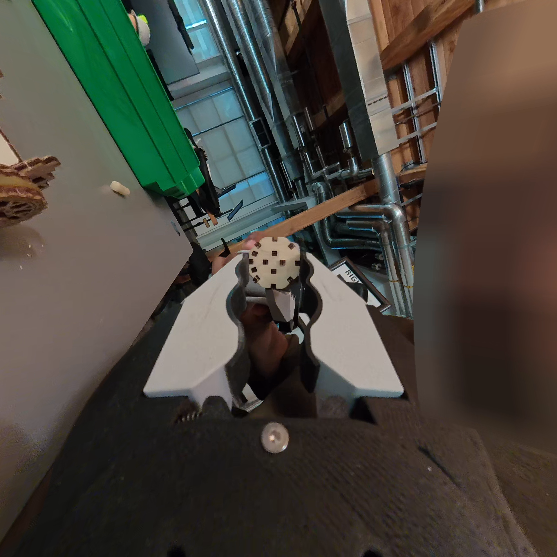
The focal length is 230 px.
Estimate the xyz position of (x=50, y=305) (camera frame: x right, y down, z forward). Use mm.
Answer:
(-106, 12, 109)

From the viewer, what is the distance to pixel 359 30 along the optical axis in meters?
2.114

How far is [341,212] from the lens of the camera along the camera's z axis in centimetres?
337.2

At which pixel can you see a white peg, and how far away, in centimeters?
(120, 188), 25.6 centimeters

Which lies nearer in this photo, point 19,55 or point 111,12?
point 19,55

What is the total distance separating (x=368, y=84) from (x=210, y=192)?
198.7cm

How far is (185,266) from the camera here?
6.693 feet

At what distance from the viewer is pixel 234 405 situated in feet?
0.697

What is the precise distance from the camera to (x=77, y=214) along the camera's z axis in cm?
16.6

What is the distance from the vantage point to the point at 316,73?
3.682m

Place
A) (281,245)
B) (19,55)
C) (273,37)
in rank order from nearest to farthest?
(281,245) < (19,55) < (273,37)

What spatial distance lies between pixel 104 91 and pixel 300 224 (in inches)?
107.21

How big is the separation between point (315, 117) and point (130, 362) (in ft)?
16.209

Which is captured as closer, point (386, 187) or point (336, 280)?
point (336, 280)

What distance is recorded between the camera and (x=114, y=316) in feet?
0.493

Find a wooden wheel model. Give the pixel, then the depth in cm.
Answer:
(21, 195), 7.6 cm

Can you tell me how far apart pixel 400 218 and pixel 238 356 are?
9.106 ft

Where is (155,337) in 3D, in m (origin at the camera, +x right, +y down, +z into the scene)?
(-0.041, 0.020, 0.079)

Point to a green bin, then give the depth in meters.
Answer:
(120,90), 0.340 meters

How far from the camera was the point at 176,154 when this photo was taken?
14.74 inches
